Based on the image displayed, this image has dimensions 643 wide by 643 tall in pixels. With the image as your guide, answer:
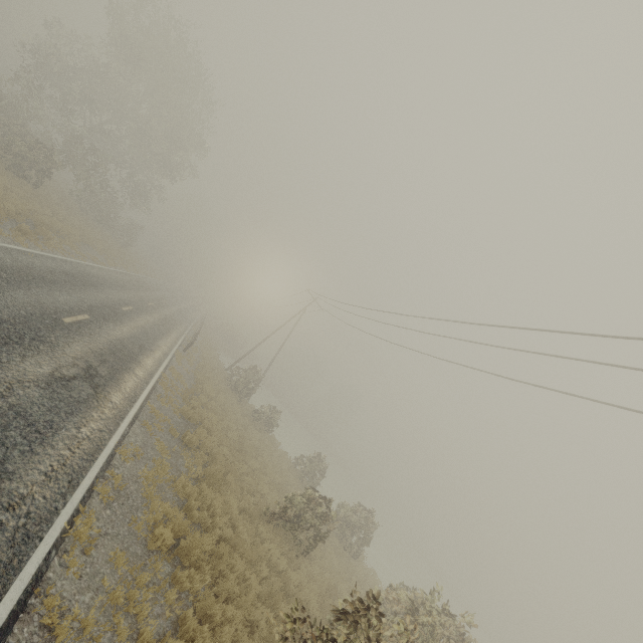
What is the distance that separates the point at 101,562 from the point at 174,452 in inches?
212

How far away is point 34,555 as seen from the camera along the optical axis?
4.70 metres

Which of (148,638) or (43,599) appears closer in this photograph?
(43,599)

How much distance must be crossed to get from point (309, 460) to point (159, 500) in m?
16.6

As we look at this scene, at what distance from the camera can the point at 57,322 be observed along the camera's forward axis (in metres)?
10.4

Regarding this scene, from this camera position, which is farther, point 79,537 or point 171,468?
point 171,468

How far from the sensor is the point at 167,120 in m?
30.4

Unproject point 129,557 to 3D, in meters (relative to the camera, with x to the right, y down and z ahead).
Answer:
(-3.74, 4.58, 6.25)

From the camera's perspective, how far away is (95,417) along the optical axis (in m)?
8.38

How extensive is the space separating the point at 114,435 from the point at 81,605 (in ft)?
14.1

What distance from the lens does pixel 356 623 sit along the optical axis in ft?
18.2

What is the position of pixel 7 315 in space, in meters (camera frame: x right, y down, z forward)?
(-8.18, -0.14, 8.38)

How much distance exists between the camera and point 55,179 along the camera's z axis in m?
33.9

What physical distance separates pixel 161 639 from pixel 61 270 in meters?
15.0

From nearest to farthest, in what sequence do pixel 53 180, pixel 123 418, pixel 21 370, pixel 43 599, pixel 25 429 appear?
pixel 43 599 → pixel 25 429 → pixel 21 370 → pixel 123 418 → pixel 53 180

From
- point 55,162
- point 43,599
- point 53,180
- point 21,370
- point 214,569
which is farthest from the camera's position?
point 53,180

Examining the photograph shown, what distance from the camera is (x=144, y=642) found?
16.6 ft

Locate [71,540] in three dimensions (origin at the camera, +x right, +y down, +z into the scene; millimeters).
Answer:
(-4262, 3730, 5488)

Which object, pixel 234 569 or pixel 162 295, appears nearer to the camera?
pixel 234 569

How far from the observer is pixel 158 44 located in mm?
29328
